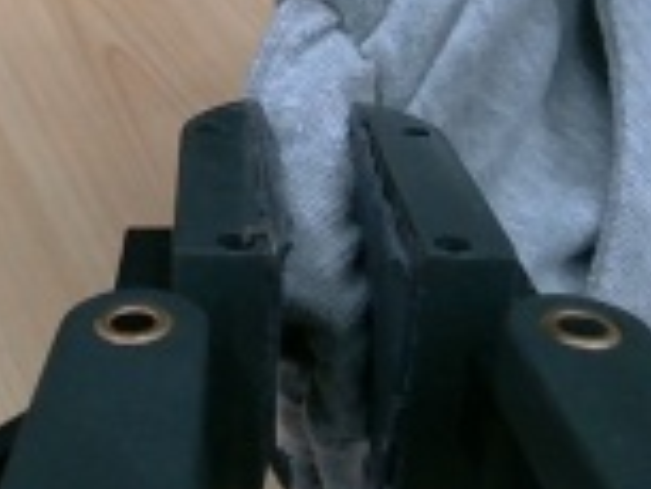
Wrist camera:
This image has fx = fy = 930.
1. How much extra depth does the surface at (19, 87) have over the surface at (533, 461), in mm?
233 millimetres
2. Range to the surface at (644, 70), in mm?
148 millimetres
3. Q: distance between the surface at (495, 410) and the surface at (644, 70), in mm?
89 millimetres
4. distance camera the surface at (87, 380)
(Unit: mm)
63 millimetres
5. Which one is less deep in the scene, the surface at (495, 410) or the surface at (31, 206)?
the surface at (495, 410)
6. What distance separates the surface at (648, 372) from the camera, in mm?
69 millimetres
